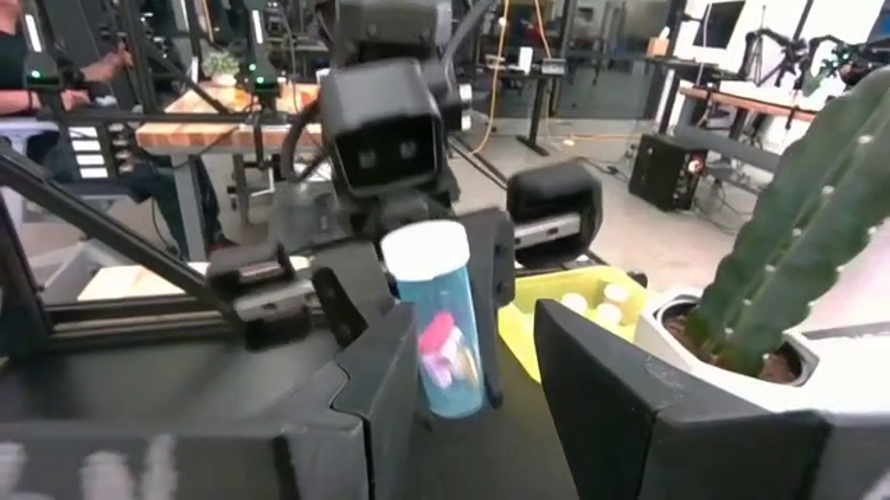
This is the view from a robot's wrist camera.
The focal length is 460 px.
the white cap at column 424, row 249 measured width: 1.0 inches
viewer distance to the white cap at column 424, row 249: 5.2 inches
